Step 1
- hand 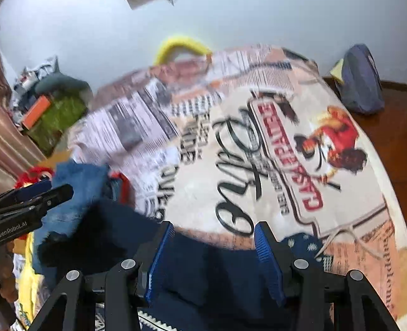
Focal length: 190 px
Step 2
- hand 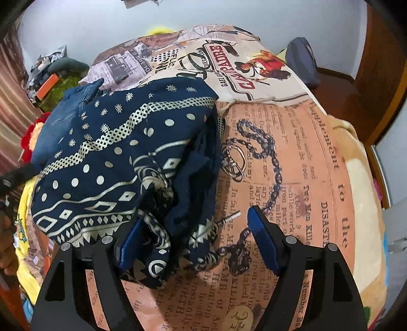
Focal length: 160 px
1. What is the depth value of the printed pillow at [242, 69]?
Close to 35.6 centimetres.
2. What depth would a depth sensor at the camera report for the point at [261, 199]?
The camera is 17.4 centimetres from the point at [261, 199].
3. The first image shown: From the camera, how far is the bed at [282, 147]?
Depth: 35.7 centimetres.
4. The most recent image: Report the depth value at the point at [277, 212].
I'd say 16.0 centimetres.
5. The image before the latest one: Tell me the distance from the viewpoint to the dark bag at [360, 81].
It's about 81.7 centimetres away.
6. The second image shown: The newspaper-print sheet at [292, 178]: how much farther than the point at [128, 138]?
Estimated 3.8 centimetres.
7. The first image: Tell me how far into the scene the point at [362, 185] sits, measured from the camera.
Estimated at 25.4 centimetres.
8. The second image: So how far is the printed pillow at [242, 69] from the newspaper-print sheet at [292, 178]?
The distance is about 33.8 centimetres.
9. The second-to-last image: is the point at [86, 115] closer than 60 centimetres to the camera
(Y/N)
N.
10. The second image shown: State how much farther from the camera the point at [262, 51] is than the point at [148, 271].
28.2 centimetres behind.
